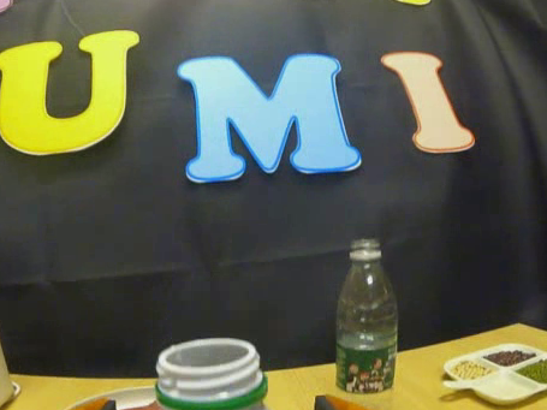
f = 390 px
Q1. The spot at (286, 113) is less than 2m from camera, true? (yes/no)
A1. Yes

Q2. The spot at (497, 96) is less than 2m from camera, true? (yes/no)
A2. Yes

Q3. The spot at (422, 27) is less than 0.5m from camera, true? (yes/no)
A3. No

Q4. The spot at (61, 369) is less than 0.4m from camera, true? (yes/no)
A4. No

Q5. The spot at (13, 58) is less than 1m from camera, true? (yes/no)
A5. Yes

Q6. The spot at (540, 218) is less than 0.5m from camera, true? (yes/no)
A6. No

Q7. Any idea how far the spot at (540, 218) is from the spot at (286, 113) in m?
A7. 0.643m

